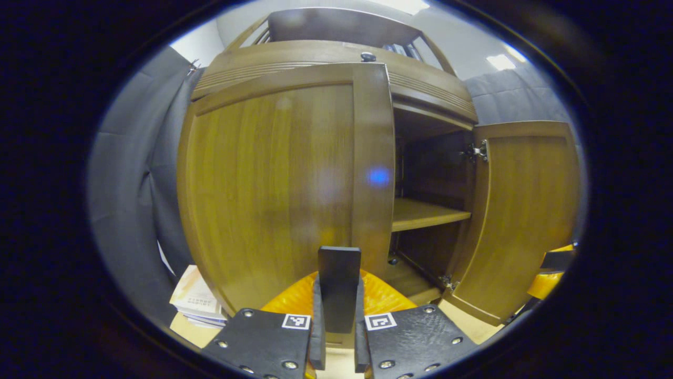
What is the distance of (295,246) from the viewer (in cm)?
16.7

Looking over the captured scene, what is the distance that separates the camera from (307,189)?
158mm

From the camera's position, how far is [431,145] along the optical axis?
0.46 m

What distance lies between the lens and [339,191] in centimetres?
15.7

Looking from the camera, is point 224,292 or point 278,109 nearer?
point 278,109

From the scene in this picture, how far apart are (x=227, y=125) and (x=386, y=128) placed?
177 mm

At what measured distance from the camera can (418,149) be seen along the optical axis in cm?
53.2

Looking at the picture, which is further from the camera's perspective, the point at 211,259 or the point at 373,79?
the point at 211,259

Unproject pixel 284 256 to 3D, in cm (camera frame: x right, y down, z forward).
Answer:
(-5.7, 8.2, 16.9)

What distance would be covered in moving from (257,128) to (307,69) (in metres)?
0.09

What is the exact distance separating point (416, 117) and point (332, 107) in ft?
0.81

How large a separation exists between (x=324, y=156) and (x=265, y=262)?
6.06 inches

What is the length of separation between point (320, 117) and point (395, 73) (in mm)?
232

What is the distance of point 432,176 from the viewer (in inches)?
18.38

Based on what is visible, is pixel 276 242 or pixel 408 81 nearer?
pixel 276 242

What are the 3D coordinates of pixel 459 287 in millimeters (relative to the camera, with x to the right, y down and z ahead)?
(358, 310, 303)

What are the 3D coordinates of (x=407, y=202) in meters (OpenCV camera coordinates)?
(0.231, 0.037, 0.501)

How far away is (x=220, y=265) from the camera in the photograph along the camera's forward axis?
184 mm

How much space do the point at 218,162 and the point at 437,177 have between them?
53.2cm

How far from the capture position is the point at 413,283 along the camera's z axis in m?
0.44

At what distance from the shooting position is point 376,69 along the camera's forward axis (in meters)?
0.13

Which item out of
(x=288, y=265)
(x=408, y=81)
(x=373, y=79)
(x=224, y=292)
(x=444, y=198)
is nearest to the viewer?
(x=373, y=79)

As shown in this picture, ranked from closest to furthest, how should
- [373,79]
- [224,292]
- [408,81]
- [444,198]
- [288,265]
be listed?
[373,79] < [288,265] < [224,292] < [408,81] < [444,198]
